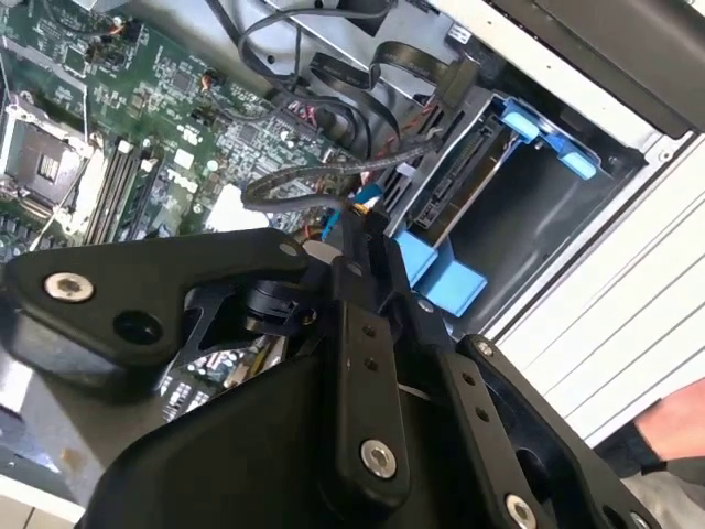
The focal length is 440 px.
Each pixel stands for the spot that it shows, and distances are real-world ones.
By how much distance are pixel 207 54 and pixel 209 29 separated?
0.017 m

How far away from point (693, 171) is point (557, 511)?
350mm

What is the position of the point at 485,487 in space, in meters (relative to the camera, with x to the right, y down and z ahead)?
(0.021, 0.036, 0.069)

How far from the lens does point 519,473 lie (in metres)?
0.075

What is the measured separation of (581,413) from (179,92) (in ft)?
1.602

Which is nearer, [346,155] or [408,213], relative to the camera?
[408,213]

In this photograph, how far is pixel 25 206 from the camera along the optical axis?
38.2 centimetres

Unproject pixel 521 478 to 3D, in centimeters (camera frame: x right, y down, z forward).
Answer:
(2.9, 3.7, 7.5)

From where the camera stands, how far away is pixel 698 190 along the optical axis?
0.337 metres

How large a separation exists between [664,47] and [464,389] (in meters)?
0.154

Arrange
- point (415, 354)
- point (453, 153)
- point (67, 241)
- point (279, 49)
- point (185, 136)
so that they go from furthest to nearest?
point (67, 241)
point (185, 136)
point (279, 49)
point (453, 153)
point (415, 354)

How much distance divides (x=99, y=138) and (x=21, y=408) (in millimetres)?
343

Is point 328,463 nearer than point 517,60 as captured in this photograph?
Yes

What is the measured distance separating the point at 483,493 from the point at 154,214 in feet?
1.211

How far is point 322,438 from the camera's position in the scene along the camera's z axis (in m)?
0.070

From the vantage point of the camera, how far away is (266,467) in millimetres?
64

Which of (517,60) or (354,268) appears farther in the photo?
(517,60)

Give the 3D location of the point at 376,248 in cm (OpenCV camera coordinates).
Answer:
(0.9, -0.5, 15.3)

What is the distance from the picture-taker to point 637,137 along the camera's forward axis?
171 millimetres

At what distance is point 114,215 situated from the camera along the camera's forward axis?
35.8 centimetres

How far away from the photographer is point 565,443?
93 mm

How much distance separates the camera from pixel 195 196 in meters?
0.364

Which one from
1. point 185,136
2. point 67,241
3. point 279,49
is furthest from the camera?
point 67,241
